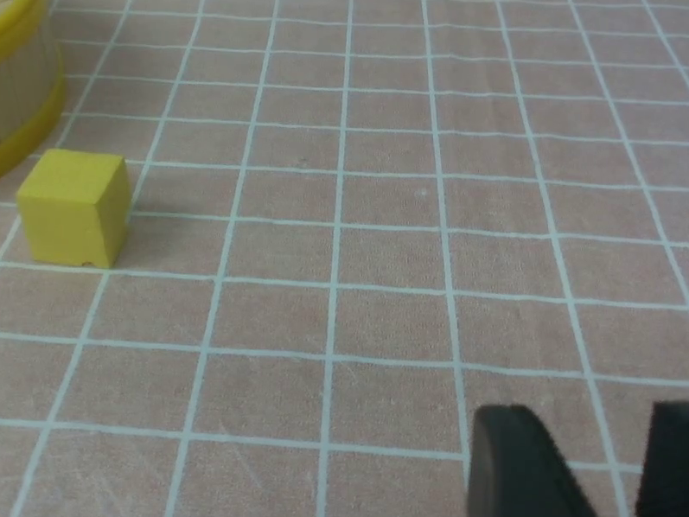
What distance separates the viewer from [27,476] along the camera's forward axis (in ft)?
0.83

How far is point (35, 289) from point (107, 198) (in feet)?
0.16

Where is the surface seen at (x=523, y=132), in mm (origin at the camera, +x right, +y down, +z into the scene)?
(91, -65, 414)

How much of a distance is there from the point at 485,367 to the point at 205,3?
33.7cm

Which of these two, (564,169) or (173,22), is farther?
(173,22)

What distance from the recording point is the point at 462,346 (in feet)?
0.99

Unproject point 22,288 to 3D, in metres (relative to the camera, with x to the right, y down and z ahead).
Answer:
(-0.134, 0.012, 0.318)

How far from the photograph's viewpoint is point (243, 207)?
14.25 inches

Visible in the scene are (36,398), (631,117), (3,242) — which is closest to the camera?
(36,398)

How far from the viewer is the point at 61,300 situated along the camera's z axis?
0.31 metres

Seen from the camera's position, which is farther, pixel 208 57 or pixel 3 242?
pixel 208 57

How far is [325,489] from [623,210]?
7.86 inches

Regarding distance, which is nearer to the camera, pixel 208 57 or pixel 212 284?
pixel 212 284

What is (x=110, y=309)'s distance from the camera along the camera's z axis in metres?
0.31

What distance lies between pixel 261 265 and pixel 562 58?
245mm

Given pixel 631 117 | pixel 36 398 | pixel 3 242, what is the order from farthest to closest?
pixel 631 117, pixel 3 242, pixel 36 398

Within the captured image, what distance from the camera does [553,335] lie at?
1.015 feet

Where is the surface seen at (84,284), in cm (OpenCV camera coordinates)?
(-10.9, 1.1, 32.1)

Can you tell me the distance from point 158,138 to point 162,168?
0.03 m

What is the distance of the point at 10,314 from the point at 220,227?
0.319 feet

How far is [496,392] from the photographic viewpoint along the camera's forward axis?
0.941ft

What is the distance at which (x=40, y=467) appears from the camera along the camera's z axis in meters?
0.26

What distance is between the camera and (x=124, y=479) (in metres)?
0.25
